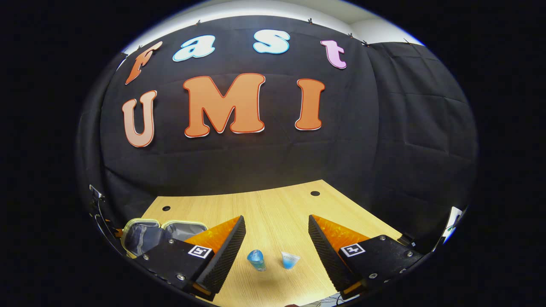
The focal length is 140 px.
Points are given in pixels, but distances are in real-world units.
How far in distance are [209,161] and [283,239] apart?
1.649ft

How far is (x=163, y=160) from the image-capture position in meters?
0.54

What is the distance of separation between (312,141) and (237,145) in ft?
1.28

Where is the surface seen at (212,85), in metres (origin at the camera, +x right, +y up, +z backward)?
(-0.257, 0.350, -0.474)

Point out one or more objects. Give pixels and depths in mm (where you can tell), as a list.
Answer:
- table (277,205): 624 mm
- small blue bottle (256,260): 232 mm
- open suitcase (145,234)
- small blue tube (290,259): 257 mm

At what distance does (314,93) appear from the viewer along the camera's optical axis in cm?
61.2

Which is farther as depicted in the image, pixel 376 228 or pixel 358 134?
pixel 358 134

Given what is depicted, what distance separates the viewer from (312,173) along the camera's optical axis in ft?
2.65

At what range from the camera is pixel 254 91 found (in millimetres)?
532

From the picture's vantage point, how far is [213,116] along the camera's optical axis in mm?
530

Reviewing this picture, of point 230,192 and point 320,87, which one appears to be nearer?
point 320,87

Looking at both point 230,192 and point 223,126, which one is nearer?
point 223,126

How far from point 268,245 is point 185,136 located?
0.61m

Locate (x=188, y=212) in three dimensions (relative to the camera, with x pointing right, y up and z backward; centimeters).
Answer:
(-41.2, -30.5, -53.5)

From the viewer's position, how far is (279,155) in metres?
0.70

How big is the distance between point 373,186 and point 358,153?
332mm

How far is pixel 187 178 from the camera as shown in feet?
2.02

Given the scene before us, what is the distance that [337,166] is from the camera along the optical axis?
84.0cm
